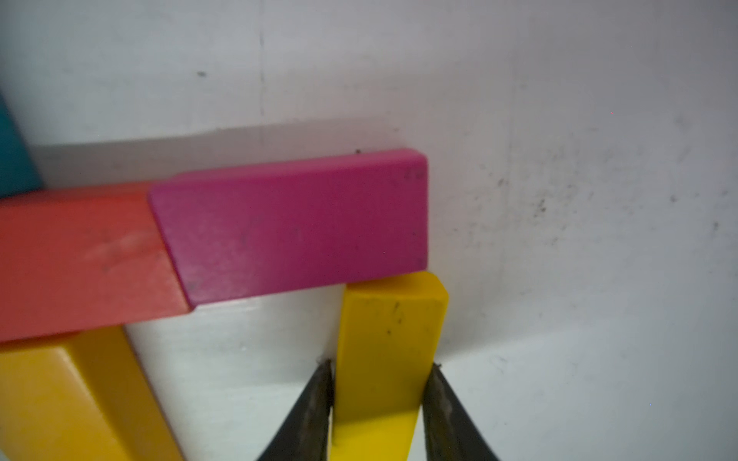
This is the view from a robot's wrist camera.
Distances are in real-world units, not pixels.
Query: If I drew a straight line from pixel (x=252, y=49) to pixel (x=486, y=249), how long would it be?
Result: 8.0cm
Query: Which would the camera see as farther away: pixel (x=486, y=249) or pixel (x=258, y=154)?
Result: pixel (x=486, y=249)
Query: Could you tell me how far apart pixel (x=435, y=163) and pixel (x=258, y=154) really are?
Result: 4.6cm
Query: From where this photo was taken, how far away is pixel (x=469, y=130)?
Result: 6.8cm
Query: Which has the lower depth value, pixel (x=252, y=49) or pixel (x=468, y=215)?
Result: pixel (x=252, y=49)
